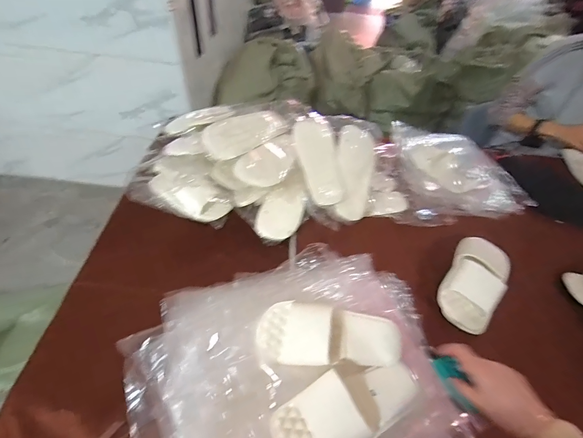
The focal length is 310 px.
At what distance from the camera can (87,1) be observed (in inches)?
53.27

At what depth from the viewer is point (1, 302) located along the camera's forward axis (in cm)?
131.1

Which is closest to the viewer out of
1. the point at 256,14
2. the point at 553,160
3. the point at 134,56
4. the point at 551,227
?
the point at 551,227

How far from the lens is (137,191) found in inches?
30.44

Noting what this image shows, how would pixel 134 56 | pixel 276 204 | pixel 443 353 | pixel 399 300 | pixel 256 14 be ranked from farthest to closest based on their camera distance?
pixel 256 14 → pixel 134 56 → pixel 276 204 → pixel 399 300 → pixel 443 353

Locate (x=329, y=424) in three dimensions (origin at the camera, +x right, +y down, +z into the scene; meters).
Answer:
(0.054, 0.295, 0.441)

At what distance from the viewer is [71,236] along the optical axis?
1.694 m

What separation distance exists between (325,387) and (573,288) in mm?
642

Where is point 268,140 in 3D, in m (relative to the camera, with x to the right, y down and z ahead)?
(-0.058, -0.203, 0.794)

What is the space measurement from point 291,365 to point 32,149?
2026 millimetres

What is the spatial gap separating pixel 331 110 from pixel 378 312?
153.8cm

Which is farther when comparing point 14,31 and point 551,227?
point 14,31

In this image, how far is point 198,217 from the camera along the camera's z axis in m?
0.756

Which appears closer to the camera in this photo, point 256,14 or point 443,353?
point 443,353

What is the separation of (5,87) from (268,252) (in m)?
1.757

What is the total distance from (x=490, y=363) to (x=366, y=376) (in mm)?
188

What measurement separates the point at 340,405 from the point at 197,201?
0.540 meters

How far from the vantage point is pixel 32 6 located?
1365 millimetres

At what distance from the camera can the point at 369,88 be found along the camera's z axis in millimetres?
1780

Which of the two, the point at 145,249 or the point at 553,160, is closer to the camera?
the point at 145,249

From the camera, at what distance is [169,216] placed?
2.440ft

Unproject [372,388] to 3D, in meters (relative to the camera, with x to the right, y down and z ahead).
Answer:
(0.134, 0.281, 0.508)

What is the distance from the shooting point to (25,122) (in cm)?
166.4
